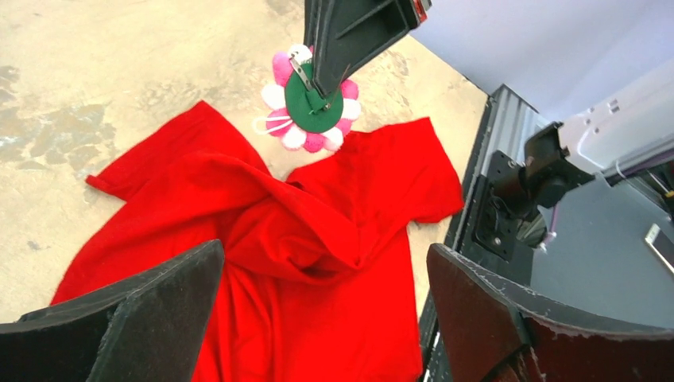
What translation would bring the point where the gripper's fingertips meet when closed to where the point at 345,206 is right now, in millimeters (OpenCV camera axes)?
(12, -7, 280)

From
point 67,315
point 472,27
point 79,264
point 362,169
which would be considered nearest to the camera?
point 67,315

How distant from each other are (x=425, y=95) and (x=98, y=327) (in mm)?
604

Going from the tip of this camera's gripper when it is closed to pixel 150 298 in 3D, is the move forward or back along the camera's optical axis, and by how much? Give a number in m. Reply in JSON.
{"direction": "back", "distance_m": 0.057}

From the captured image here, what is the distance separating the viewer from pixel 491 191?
546 mm

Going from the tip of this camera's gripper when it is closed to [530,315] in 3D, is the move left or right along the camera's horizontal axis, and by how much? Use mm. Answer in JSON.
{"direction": "right", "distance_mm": 48}

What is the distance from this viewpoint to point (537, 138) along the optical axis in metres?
0.470

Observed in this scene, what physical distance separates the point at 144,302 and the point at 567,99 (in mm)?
807

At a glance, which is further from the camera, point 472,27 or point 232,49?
point 472,27

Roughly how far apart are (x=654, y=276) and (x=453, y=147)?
46.7cm

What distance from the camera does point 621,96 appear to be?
380 mm

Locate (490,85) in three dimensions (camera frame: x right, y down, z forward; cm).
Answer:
(31.9, -22.8, 72.8)

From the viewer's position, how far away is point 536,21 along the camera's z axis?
1.980 feet

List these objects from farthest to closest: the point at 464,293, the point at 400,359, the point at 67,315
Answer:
the point at 400,359 → the point at 464,293 → the point at 67,315

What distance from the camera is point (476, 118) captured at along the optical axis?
25.33 inches

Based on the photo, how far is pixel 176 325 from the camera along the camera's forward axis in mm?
107

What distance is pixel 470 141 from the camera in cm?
60.6

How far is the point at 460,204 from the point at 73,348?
514 millimetres

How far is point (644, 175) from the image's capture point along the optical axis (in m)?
0.796

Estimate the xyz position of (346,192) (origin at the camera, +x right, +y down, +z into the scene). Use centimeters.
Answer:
(0.6, 0.1, 43.4)

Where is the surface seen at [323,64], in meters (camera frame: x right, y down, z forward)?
(-0.011, -0.079, 0.212)

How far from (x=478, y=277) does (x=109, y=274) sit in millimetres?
324

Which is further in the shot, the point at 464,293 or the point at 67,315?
the point at 464,293

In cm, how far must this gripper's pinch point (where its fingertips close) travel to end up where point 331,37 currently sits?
13.8

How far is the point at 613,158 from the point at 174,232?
492mm

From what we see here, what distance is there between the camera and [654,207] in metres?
0.752

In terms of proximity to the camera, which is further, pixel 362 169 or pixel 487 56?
pixel 487 56
